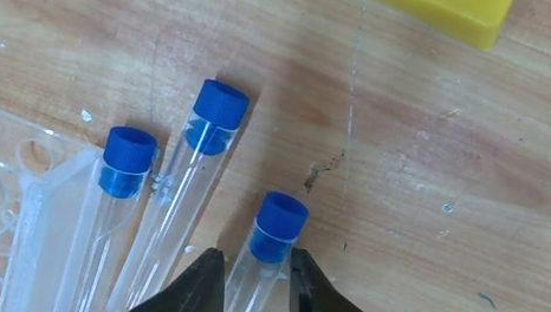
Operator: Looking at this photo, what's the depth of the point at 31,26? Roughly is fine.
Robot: Around 0.14 m.
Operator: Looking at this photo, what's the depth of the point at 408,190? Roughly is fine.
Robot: Around 0.14 m.
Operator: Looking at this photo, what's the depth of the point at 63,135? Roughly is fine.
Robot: Around 0.14 m.
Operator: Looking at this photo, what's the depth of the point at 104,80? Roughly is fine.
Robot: Around 0.14 m.
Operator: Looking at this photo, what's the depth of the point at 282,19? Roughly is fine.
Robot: Around 0.13 m.
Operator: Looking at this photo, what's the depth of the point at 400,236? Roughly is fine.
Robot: Around 0.14 m.
